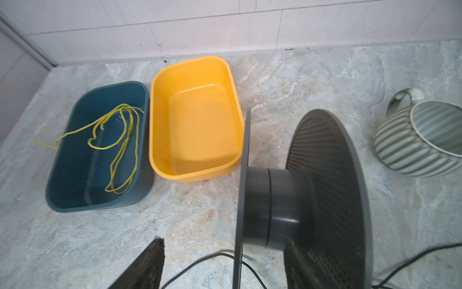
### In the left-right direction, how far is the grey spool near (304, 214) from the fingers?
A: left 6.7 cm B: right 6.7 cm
B

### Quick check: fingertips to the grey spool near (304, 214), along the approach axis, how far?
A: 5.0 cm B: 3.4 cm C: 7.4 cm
B

